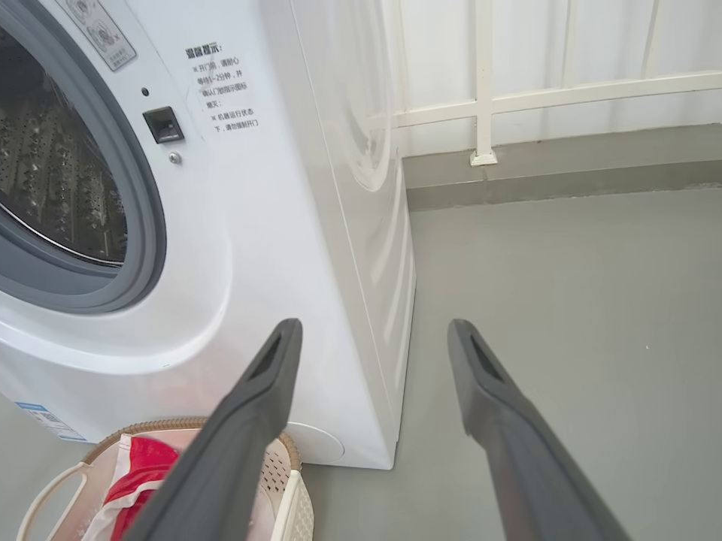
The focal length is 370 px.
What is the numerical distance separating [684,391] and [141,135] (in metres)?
0.710

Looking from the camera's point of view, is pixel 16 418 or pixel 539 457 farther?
pixel 16 418

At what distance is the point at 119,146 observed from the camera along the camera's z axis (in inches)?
10.72

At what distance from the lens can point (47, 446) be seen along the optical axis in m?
0.640

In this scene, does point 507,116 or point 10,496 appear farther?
point 507,116

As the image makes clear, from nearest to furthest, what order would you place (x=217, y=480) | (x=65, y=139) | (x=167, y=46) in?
1. (x=217, y=480)
2. (x=167, y=46)
3. (x=65, y=139)

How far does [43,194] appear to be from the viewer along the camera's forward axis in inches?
23.10

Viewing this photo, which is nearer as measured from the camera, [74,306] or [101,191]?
[74,306]

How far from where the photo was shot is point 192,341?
0.387m

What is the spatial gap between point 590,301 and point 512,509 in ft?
2.408

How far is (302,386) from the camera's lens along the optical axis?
0.381 metres

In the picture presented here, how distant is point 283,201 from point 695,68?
4.022 feet

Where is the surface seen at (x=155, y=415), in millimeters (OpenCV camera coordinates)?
(-276, 194, 477)

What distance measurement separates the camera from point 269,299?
1.029ft

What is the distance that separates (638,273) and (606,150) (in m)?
0.478

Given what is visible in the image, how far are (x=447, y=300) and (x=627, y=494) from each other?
1.400ft

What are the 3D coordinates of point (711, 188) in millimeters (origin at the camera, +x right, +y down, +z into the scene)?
(875, -207, 905)

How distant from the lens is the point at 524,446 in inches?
2.59

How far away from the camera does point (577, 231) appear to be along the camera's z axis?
34.49 inches

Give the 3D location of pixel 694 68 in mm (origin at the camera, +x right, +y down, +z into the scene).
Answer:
(850, -519, 937)

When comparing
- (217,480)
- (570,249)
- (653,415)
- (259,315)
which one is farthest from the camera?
(570,249)

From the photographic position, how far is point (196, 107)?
9.05 inches

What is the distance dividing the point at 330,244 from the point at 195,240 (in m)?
0.121
